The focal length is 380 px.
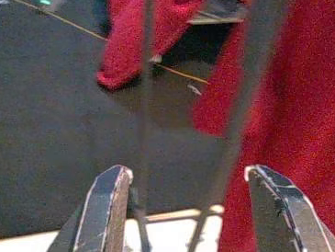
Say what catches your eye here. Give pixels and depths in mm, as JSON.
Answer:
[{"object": "post", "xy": [255, 46], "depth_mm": 289}]

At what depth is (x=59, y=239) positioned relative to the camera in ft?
0.264

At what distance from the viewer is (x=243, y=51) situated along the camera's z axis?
305mm

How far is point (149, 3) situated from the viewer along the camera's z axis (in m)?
0.650

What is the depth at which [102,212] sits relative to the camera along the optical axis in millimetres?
83
